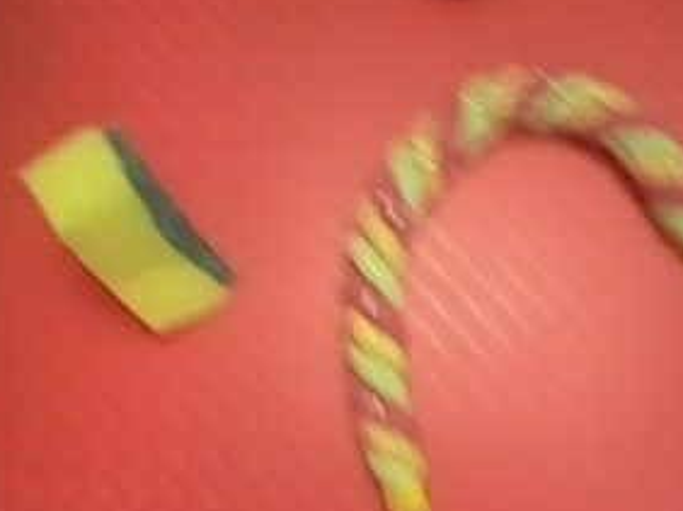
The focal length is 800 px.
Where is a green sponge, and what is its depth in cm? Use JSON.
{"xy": [131, 228], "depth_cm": 21.4}
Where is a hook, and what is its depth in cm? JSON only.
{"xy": [379, 262], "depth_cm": 25.1}
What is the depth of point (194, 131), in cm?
26.4
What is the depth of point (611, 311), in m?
0.26
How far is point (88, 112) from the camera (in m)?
0.27
